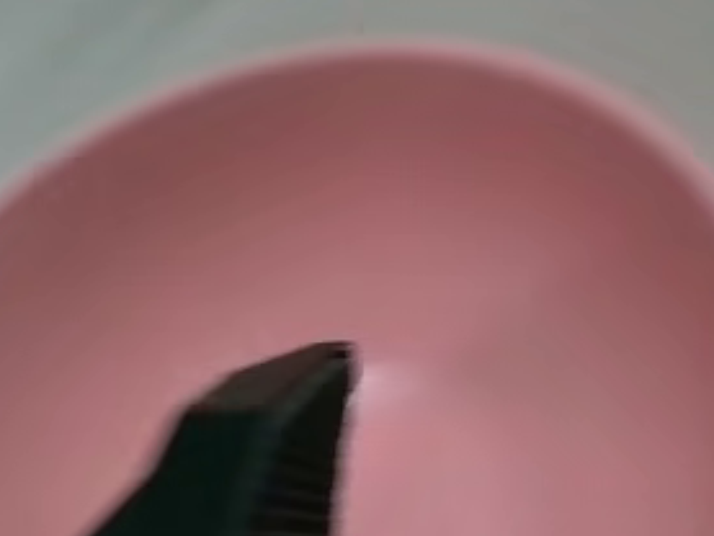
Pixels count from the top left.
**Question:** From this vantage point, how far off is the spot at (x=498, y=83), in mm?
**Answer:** 171 millimetres.

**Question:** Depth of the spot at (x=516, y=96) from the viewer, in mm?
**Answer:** 169 millimetres.

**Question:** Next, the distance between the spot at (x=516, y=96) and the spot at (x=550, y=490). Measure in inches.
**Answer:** 2.6 inches.

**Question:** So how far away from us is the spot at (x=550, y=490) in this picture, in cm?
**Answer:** 15.5 centimetres.

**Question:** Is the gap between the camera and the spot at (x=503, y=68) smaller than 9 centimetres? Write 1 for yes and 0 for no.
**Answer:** 0

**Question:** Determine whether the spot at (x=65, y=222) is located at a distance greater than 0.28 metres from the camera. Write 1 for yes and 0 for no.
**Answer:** 0

